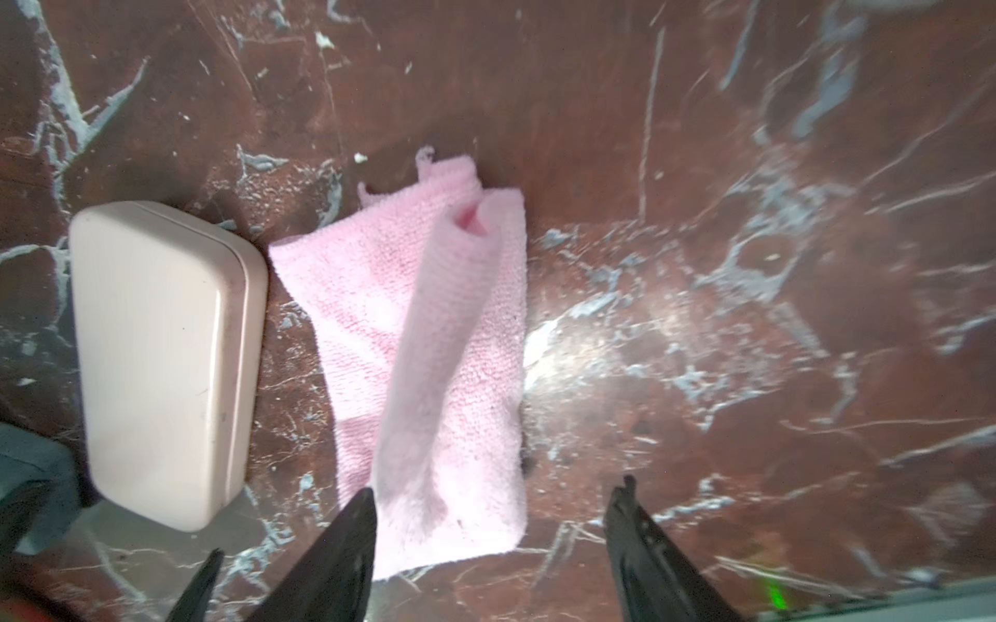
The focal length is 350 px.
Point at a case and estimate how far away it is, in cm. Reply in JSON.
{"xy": [161, 366], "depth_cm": 15.8}
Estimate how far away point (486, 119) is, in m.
0.135
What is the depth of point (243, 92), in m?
0.144
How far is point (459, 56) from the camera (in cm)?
12.9
